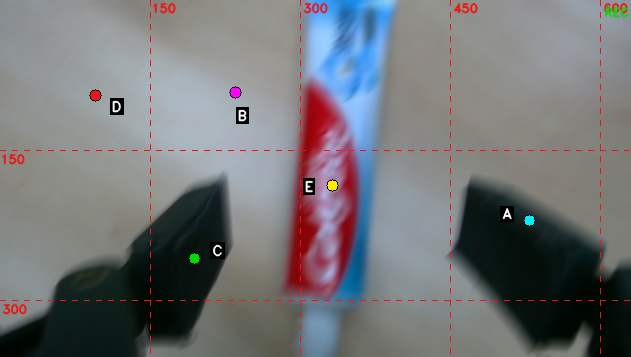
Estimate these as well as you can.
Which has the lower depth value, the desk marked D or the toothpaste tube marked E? The toothpaste tube.
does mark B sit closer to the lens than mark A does No.
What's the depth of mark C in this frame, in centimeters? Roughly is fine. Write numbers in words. Seven centimetres.
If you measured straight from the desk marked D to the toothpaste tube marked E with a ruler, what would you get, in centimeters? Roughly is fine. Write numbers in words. Fourteen centimetres.
